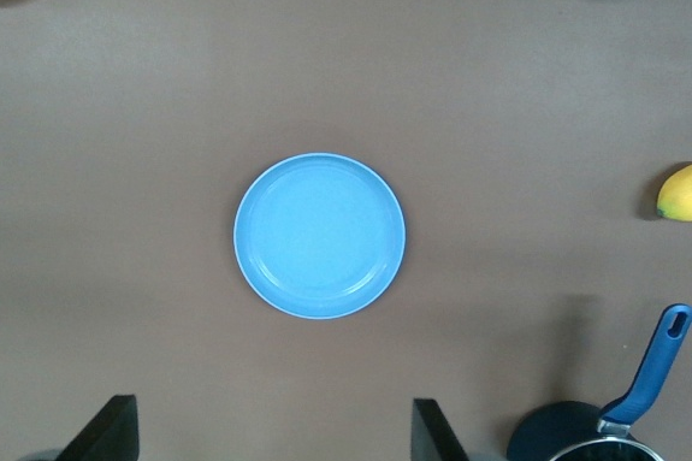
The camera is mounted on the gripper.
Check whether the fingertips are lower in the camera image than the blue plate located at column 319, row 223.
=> Yes.
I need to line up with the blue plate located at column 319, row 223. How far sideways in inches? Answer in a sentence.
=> It's 1.0 inches right.
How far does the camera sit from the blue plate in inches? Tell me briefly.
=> Estimated at 22.0 inches.
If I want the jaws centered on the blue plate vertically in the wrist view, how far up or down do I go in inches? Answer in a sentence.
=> Shift 1.3 inches up to line up.
